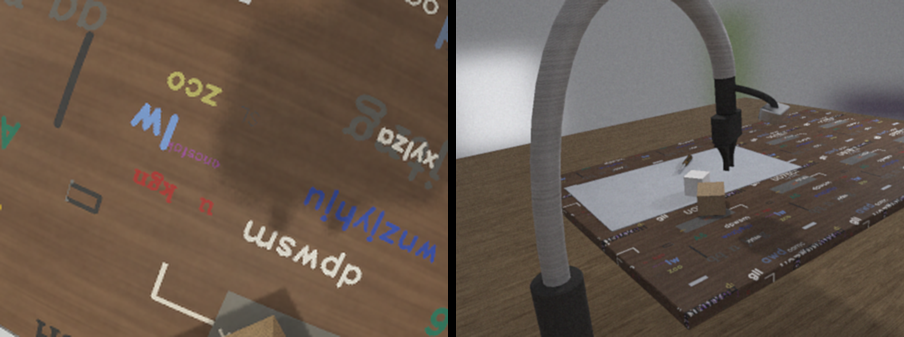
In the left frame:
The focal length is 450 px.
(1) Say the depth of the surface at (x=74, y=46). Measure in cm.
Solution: 24.1 centimetres.
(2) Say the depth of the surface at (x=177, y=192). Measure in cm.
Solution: 24.3 centimetres.
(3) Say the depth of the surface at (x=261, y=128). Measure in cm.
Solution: 23.3 centimetres.
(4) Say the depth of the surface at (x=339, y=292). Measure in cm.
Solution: 23.7 centimetres.
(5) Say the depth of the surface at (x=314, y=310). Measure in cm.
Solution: 24.1 centimetres.
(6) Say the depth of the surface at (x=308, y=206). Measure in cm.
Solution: 23.4 centimetres.
